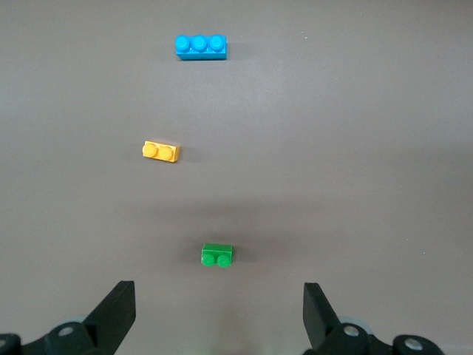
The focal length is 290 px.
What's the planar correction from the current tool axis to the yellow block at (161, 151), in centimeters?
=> 14 cm to the left / 8 cm up.
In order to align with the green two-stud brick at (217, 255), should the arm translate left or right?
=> Left.
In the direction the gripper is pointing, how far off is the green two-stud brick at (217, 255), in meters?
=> Approx. 0.42 m.
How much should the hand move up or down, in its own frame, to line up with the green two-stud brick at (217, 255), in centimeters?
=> 13 cm down.
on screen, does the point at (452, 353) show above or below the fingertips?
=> Below.
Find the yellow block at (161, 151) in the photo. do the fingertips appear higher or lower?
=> Lower.
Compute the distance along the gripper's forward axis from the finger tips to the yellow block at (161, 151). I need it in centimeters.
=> Approx. 40 cm.
